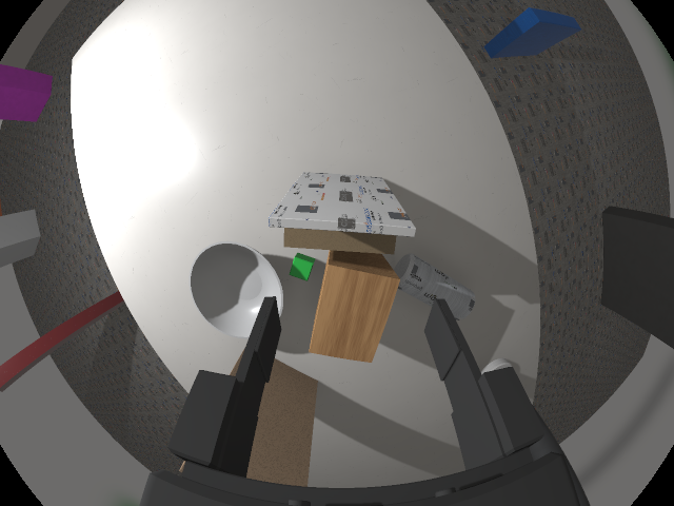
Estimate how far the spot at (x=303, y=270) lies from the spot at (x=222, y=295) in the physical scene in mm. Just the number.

152

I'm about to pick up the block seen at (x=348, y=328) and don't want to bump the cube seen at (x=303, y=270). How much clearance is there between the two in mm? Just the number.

17

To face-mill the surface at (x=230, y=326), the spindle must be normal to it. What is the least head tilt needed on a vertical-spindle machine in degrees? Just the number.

65

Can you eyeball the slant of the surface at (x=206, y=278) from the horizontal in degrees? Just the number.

52

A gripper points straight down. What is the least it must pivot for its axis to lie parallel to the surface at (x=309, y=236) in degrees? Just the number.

90

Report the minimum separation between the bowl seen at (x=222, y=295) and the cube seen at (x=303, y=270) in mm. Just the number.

16

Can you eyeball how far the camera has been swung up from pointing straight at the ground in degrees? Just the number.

14

